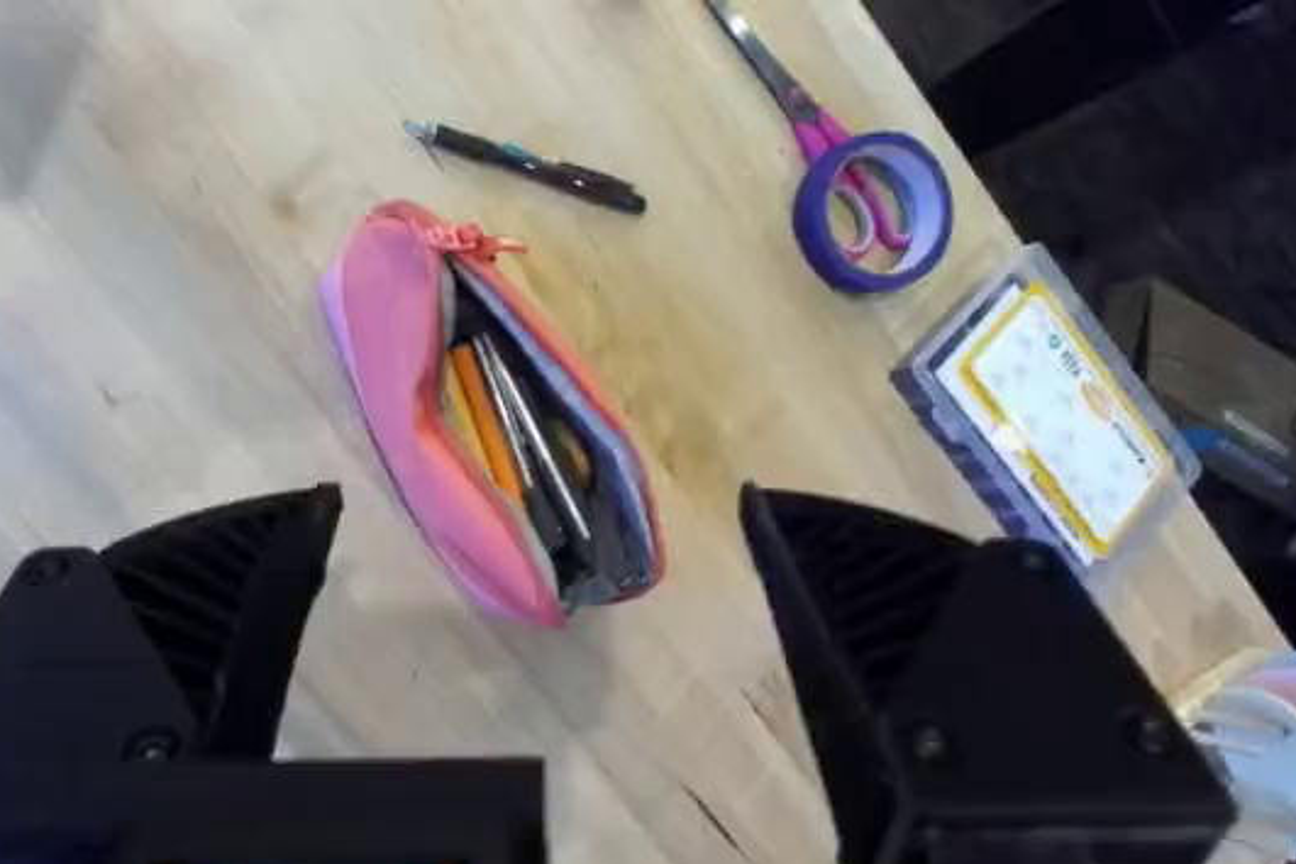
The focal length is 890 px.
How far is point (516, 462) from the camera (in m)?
0.450
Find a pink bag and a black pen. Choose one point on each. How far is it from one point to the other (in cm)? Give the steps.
Pink bag: at (416, 289), depth ≈ 39.6 cm
Black pen: at (589, 184), depth ≈ 51.0 cm
Offset across the image ≈ 11.4 cm
Depth offset = 51.0 − 39.6 = 11.4 cm
Distance = √(offset across the image² + depth offset²) = √(11.4² + 11.4²) = 16.1 cm
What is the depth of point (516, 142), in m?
0.509
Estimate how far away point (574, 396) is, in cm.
41.0
